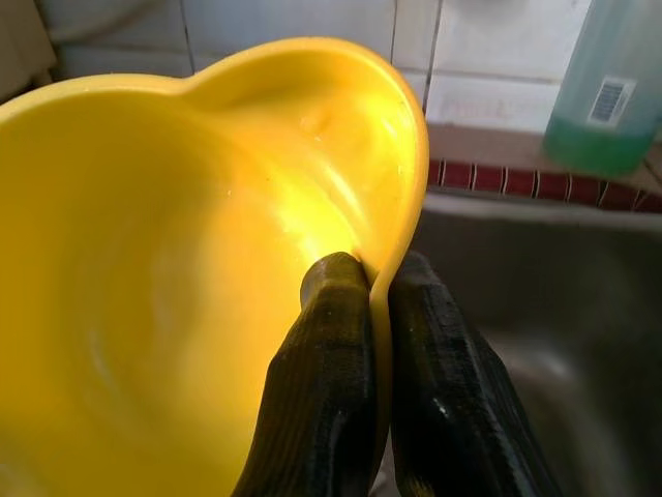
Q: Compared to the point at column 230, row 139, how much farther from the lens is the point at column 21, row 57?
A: Roughly 20.7 cm farther from the camera.
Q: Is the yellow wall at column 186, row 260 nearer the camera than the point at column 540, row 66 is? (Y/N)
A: Y
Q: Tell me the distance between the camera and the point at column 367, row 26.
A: The depth is 30.6 cm.
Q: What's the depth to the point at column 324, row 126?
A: It's 10.0 cm away.
